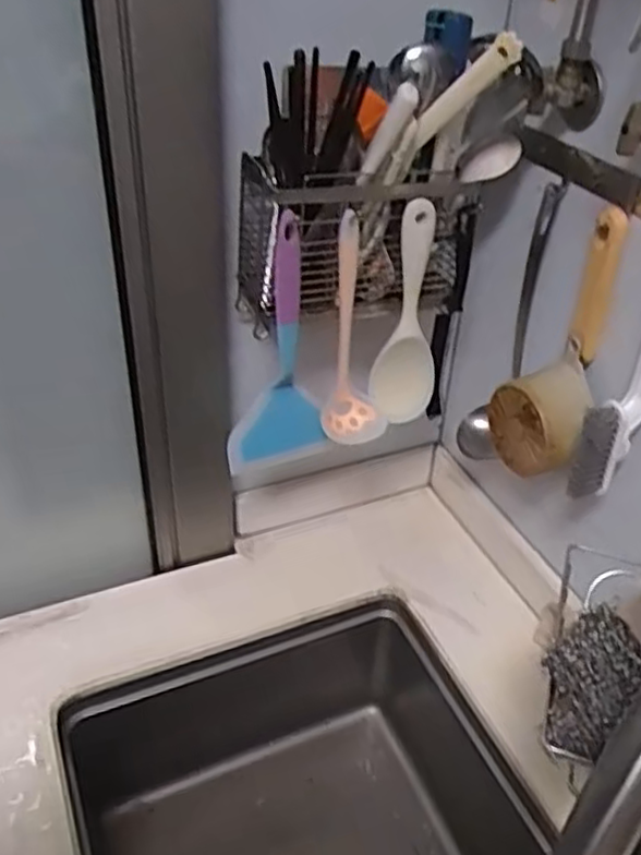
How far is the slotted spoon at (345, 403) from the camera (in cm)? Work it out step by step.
Edge pixels: (345, 210), (376, 439)
True size across the view ≈ 20.6 cm
Size in the image = √((376 − 345)² + (439 − 210)²) = 231 px
Focal length ≈ 760 px
Depth = focal length × true size / size in the image = 760 × 20.6 / 231 = 67.8 cm
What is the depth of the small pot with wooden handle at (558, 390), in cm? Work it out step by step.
Edge pixels: (613, 205), (516, 475)
True size across the view ≈ 24.5 cm
Size in the image = √((613 − 516)² + (475 − 205)²) = 287 px
Depth = focal length × true size / size in the image = 760 × 24.5 / 287 = 64.9 cm
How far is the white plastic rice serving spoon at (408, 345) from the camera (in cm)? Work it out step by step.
Edge pixels: (410, 201), (408, 422)
True size across the view ≈ 20.4 cm
Size in the image = √((410 − 408)² + (422 − 201)²) = 221 px
Depth = focal length × true size / size in the image = 760 × 20.4 / 221 = 70.2 cm
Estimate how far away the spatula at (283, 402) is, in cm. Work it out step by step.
Edge pixels: (282, 213), (312, 448)
True size across the view ≈ 21.0 cm
Size in the image = √((312 − 282)² + (448 − 213)²) = 237 px
Depth = focal length × true size / size in the image = 760 × 21.0 / 237 = 67.3 cm
